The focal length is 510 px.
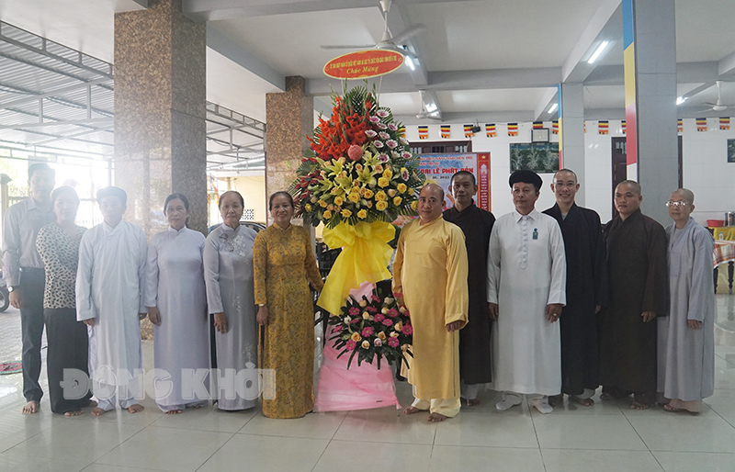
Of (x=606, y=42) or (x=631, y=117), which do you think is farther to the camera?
(x=606, y=42)

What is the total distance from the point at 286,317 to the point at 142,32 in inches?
152

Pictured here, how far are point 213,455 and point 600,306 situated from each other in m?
2.72

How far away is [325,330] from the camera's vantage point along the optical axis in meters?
3.92

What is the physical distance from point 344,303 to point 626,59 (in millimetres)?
4008

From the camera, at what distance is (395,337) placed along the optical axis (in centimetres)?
329

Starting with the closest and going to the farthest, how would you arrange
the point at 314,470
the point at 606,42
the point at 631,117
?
the point at 314,470 → the point at 631,117 → the point at 606,42

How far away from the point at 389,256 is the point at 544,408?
4.89ft

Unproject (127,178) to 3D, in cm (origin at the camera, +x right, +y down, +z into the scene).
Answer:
(-258, -62, 546)

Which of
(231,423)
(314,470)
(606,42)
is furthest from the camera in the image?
(606,42)

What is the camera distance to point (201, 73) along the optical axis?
19.4ft

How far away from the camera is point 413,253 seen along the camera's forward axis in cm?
333

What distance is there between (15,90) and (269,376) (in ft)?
26.1

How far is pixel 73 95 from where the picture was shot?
9.26 m

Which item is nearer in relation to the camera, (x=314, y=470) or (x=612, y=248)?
(x=314, y=470)

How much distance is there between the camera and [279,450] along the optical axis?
2.96 metres

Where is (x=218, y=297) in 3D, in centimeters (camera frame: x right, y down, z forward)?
(-102, 42, 346)

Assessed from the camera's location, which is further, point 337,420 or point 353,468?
point 337,420

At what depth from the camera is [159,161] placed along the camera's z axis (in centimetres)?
540

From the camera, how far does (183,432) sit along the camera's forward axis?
10.7 ft

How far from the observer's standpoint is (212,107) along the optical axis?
1171cm

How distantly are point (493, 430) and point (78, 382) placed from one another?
115 inches

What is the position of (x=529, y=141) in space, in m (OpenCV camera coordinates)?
(4.48, -2.60, 14.05)
